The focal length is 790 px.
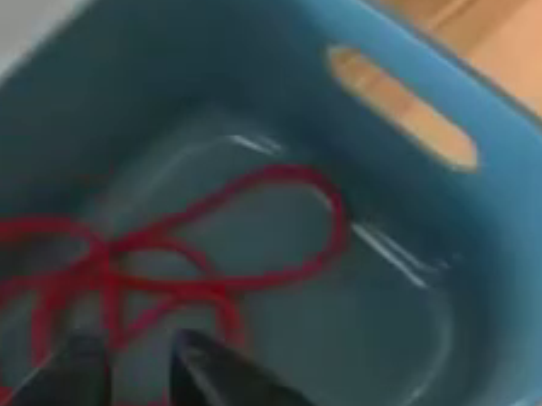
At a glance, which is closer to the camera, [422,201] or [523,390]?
[523,390]

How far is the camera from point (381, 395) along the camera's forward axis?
17.6 cm

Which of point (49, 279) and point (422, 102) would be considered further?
point (49, 279)

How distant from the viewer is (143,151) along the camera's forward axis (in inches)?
7.29

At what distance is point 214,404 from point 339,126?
99mm

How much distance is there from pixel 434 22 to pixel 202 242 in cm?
8.0

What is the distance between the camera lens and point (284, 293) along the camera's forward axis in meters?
0.183

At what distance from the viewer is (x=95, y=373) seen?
0.085 m

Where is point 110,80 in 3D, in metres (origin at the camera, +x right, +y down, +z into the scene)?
(-0.033, -0.025, 0.159)

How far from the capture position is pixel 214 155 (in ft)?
0.622

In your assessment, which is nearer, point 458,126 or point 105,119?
point 458,126

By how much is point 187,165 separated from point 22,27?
3.586ft

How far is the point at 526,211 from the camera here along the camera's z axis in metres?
0.146

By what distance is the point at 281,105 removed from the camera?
0.584 ft

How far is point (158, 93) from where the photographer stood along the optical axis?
0.173 metres

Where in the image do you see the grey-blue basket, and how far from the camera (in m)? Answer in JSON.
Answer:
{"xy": [458, 201], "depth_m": 0.162}

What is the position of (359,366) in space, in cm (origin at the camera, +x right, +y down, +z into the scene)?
(1.8, 3.6, 17.8)

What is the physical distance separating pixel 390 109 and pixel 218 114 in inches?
1.68
